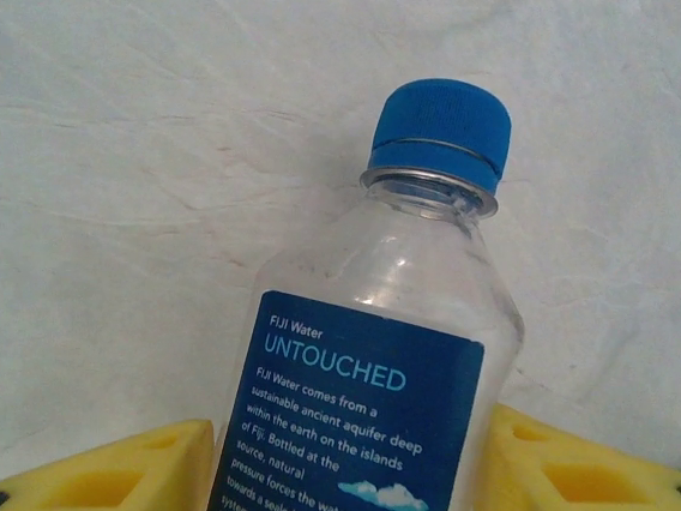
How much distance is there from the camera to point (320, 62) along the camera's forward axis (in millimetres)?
131

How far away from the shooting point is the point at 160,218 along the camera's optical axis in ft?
0.371

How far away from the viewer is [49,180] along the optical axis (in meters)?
0.104

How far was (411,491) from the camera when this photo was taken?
0.071m

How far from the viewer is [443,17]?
0.149 meters

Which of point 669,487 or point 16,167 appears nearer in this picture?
point 669,487

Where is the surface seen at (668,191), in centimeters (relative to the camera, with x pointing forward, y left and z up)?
(18.9, -13.1, 2.6)

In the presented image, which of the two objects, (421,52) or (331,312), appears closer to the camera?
(331,312)

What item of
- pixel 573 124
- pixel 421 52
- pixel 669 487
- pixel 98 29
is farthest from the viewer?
pixel 573 124

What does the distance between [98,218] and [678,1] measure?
234 millimetres

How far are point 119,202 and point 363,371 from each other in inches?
2.89

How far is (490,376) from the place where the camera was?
0.253 feet

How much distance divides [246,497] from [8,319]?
0.067 m

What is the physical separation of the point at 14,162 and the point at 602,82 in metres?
0.190

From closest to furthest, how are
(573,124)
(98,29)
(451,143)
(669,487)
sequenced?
(669,487) → (451,143) → (98,29) → (573,124)

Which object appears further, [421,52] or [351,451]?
[421,52]

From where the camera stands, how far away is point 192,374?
0.114m

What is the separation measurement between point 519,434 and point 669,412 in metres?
0.147

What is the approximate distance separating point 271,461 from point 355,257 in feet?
0.118

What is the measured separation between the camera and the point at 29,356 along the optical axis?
10.1cm

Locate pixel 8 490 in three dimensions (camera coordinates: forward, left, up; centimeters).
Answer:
(6.2, 4.5, -3.2)

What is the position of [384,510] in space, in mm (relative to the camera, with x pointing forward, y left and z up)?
(70, -7, -38)

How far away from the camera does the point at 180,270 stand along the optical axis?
0.375 ft
